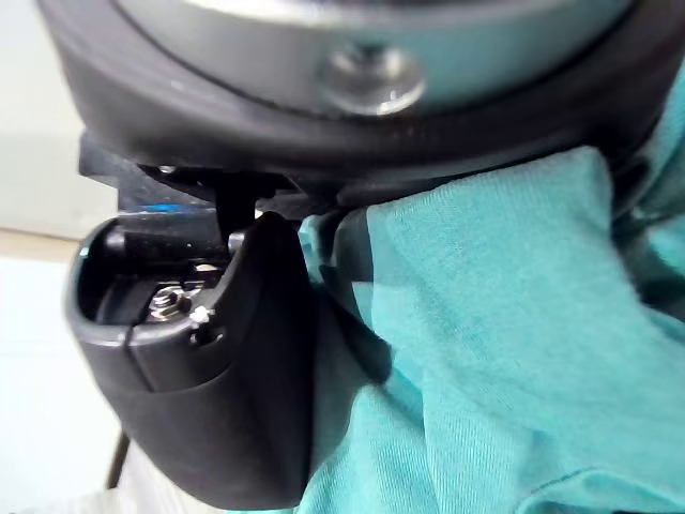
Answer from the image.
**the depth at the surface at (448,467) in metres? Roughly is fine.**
~0.07 meters

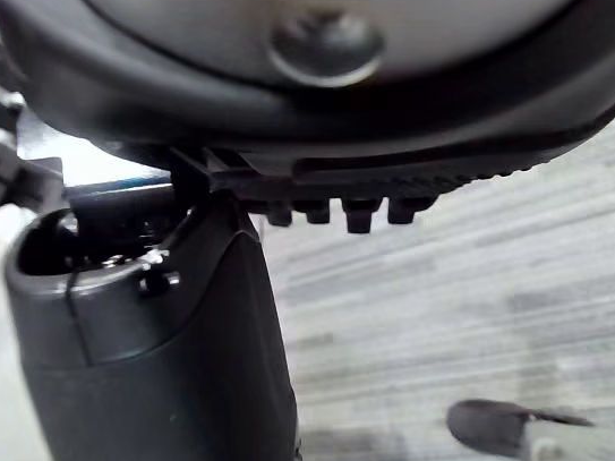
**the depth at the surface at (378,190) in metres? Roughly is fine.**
~0.08 meters

